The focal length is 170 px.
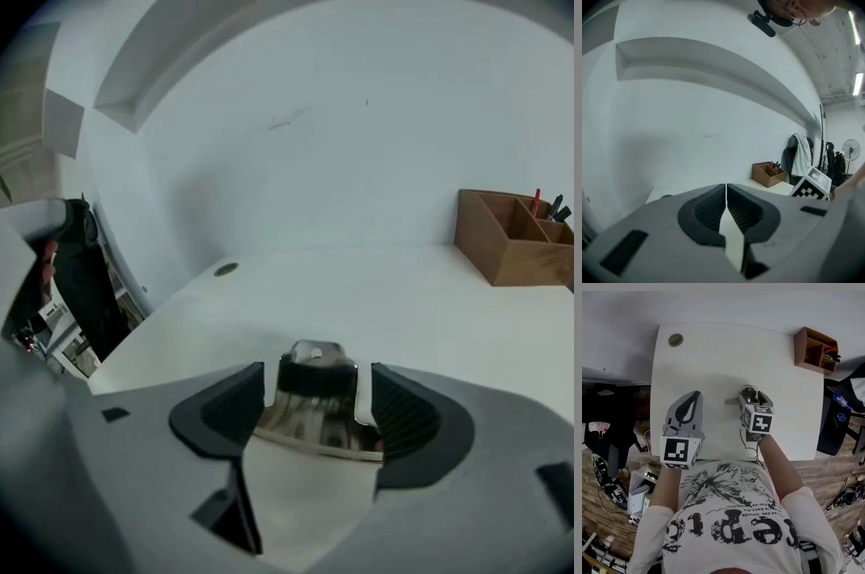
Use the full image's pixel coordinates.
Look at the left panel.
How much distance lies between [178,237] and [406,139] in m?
0.750

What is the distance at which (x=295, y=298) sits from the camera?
259 millimetres

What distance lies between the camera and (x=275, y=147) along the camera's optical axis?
30.2 cm

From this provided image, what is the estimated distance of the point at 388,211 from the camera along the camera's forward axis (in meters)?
0.288

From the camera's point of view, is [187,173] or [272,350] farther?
[187,173]

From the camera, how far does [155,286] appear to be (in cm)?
59.6

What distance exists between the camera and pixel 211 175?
0.399m

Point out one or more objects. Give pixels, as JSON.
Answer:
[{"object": "dark-ringed knob", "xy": [315, 398]}]

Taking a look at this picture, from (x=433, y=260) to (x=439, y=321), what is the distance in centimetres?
15.6

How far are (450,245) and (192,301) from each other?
56.6 centimetres

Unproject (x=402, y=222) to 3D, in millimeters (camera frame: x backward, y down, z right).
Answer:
(-288, -136, 236)

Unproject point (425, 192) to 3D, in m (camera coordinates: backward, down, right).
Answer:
(-0.232, -0.184, 0.259)

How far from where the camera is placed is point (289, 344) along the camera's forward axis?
18.9 cm

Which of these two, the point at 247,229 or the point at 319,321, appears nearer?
the point at 319,321

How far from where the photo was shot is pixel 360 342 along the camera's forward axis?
0.162 meters

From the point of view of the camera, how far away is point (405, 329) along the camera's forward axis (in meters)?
0.155

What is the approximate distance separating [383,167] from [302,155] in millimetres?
163

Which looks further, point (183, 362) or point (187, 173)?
point (187, 173)
